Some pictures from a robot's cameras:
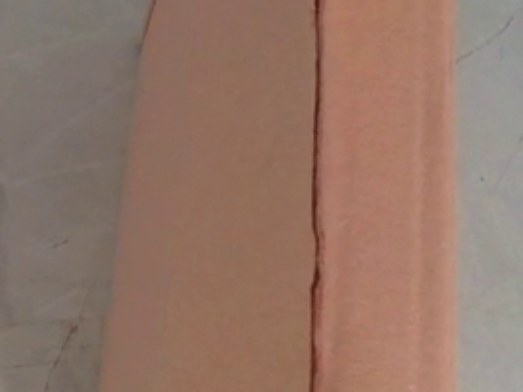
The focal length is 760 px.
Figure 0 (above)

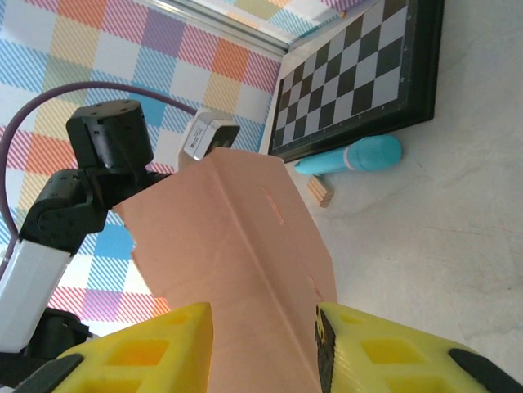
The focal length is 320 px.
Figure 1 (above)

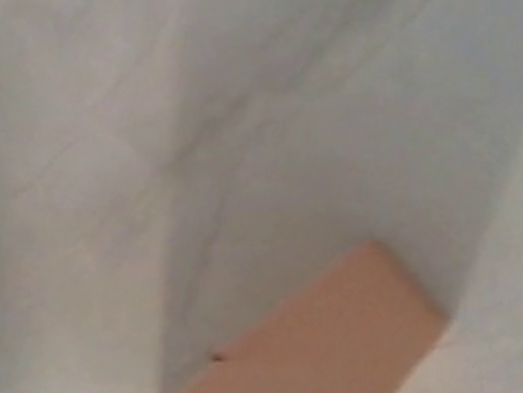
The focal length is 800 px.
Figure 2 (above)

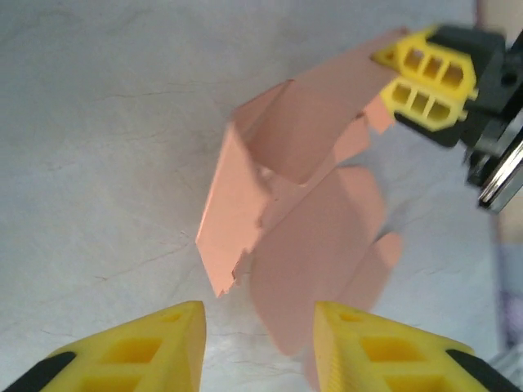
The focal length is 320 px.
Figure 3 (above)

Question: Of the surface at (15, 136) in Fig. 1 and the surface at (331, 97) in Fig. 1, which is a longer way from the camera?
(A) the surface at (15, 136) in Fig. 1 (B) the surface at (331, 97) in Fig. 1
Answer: A

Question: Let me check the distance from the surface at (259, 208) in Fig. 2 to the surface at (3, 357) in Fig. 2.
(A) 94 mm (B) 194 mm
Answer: B

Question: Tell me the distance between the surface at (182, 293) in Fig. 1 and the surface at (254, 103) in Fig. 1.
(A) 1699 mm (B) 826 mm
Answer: B

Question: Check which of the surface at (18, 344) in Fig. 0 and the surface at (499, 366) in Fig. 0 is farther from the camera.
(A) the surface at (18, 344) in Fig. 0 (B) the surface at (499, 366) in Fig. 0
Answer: B

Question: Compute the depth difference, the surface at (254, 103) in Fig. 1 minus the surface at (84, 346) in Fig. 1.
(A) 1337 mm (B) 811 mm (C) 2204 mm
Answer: B

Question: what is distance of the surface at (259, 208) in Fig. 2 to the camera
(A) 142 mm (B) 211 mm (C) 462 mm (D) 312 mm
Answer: D

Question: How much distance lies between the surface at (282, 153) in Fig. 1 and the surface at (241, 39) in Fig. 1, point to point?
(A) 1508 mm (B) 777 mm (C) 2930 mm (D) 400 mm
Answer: D

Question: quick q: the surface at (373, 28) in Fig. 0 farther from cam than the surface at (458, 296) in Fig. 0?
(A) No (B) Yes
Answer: A

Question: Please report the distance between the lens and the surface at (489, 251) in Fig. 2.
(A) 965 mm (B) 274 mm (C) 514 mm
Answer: B

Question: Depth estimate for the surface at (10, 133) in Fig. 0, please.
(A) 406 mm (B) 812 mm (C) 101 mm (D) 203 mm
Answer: D

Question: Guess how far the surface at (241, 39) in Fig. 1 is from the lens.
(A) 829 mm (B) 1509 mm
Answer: A

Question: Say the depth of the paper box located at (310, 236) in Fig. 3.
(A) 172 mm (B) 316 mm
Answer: B

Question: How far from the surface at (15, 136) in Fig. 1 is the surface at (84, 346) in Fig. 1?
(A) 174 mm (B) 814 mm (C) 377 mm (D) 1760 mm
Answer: B

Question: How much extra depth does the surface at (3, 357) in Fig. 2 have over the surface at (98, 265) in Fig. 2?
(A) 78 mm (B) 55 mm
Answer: B

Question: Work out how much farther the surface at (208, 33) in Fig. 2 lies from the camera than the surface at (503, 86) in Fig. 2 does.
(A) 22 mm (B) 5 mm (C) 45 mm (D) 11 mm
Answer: C

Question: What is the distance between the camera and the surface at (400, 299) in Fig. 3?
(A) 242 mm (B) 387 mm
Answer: B

